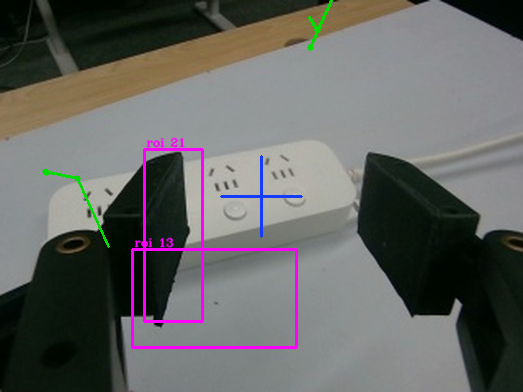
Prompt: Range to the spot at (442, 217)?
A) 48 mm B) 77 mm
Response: B

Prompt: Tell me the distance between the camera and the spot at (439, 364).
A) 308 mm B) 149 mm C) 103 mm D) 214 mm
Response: D

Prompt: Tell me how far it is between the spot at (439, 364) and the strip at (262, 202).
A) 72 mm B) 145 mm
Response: B

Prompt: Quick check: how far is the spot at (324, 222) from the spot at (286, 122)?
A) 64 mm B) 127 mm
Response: B

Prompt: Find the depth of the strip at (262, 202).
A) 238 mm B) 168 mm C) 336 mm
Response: A

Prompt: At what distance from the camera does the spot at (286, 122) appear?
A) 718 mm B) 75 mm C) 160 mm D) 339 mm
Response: D

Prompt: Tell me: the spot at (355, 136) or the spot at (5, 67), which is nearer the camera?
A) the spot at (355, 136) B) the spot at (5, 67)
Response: A

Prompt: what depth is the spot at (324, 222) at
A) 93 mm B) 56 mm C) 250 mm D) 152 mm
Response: C

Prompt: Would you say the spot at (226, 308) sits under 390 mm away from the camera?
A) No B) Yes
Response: B

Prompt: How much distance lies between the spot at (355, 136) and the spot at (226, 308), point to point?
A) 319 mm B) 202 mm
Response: B

